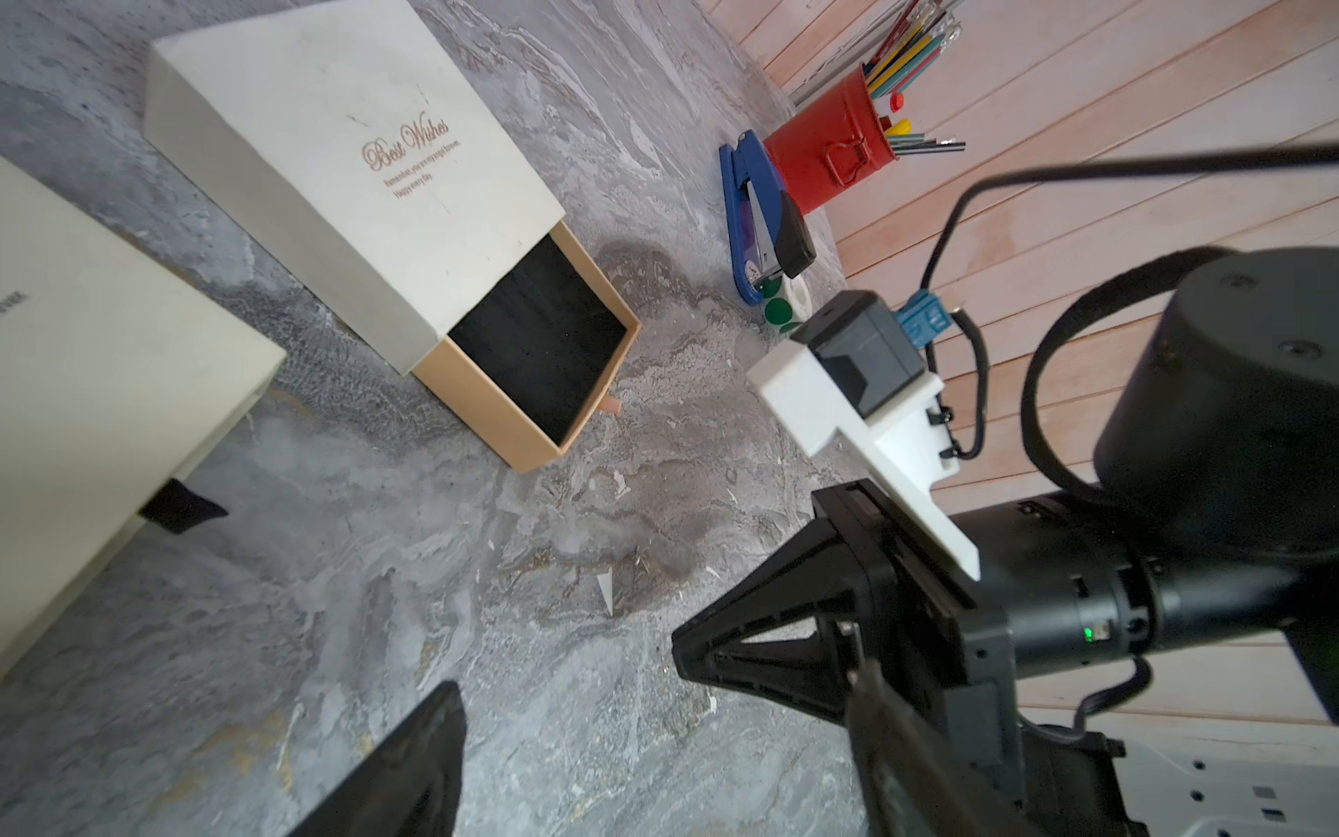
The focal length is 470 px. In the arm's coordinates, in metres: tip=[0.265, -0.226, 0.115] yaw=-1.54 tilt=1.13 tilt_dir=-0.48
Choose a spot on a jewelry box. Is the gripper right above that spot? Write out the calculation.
Jewelry box: pixel (349, 167)
Going straight down, the gripper lands at: (441, 681)
Gap right in the image ≈ -0.072 m
Gap up in the image ≈ 0.133 m
Image right, in the arm's axes = (cos(yaw), sin(yaw)) = (cos(-1.54), sin(-1.54)) = (0.031, -1.000)
Image up, in the arm's axes = (-sin(yaw), cos(yaw)) = (1.000, 0.031)
Move = gap right · image right + gap up · image up = -0.072 · (0.031, -1.000) + 0.133 · (1.000, 0.031) = (0.131, 0.076) m
Target = tip + move = (0.265, -0.226) + (0.131, 0.076) = (0.396, -0.150) m
Length of the move = √(0.131² + 0.076²) = 0.151 m
Lined up (within 0.02 m)? 0.151 ≥ 0.02, so no
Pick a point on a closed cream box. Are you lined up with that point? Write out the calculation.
Closed cream box: pixel (109, 349)
Going straight down, the gripper lands at: (441, 681)
Gap right in the image ≈ -0.097 m
Gap up in the image ≈ 0.060 m
Image right, in the arm's axes = (cos(yaw), sin(yaw)) = (cos(-1.54), sin(-1.54)) = (0.031, -1.000)
Image up, in the arm's axes = (-sin(yaw), cos(yaw)) = (1.000, 0.031)
Move = gap right · image right + gap up · image up = -0.097 · (0.031, -1.000) + 0.060 · (1.000, 0.031) = (0.057, 0.099) m
Target = tip + move = (0.265, -0.226) + (0.057, 0.099) = (0.322, -0.127) m
Length of the move = √(0.057² + 0.099²) = 0.114 m
Lined up (within 0.02 m)? 0.114 ≥ 0.02, so no
